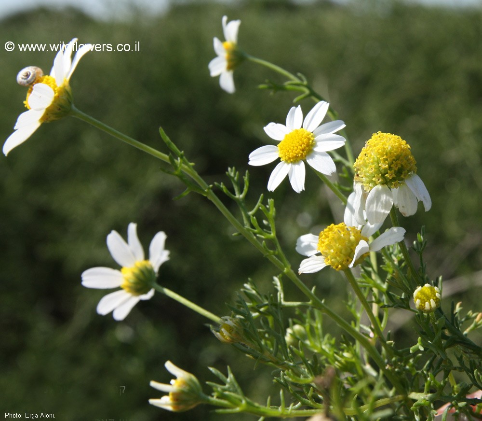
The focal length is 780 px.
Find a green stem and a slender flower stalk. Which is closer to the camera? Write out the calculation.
Green stem: pixel (289, 411), depth ~ 18.0 cm
Slender flower stalk: pixel (307, 92), depth ~ 25.8 cm
Depths: 18.0 < 25.8
Closer to the camera: green stem
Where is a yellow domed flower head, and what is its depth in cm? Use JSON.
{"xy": [46, 94], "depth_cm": 20.4}
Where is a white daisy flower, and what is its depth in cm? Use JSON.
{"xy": [344, 243], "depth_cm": 20.0}
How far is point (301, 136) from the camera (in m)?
0.212
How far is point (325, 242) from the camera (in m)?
0.202
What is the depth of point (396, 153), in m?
0.191
